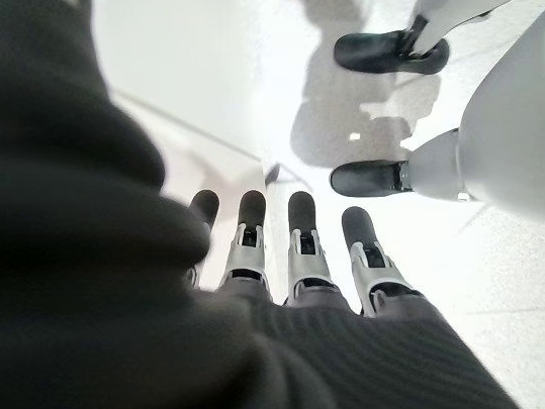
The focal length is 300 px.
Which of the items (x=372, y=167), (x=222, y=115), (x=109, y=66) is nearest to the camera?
(x=109, y=66)

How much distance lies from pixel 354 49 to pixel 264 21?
0.177m

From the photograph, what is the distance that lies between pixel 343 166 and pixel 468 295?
28.4 cm

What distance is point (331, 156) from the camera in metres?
0.544

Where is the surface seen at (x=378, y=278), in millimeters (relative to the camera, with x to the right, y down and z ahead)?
(30, 21, 90)

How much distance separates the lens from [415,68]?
1.694 feet

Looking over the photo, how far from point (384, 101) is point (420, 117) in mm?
63

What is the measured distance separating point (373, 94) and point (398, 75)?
5.0cm

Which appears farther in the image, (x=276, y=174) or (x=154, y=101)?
(x=276, y=174)

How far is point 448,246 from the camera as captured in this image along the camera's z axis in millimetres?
518

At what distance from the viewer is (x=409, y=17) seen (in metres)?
0.525

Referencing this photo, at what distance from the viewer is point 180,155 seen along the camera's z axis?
23.9cm

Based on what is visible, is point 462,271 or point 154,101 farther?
point 462,271

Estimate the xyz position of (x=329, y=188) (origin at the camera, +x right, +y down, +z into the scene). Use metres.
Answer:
(0.099, -0.029, 0.545)

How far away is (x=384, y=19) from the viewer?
0.533m

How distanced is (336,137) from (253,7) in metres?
0.293

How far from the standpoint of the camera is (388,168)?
49.0 centimetres

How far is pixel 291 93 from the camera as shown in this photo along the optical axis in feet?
1.812

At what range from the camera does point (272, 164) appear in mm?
554

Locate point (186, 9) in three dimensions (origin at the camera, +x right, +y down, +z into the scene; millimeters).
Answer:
(-87, -197, 294)

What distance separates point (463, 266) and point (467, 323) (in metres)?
0.090

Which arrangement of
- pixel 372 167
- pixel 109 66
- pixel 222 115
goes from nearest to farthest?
pixel 109 66
pixel 222 115
pixel 372 167
